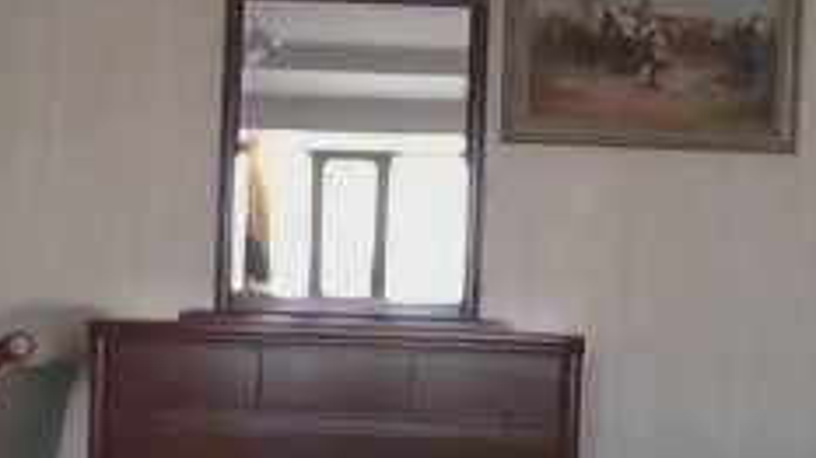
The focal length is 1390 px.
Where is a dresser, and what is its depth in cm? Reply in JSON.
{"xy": [239, 428], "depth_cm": 324.9}
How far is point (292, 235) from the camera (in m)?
3.697
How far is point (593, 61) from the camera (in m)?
3.733
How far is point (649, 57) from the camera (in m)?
3.737
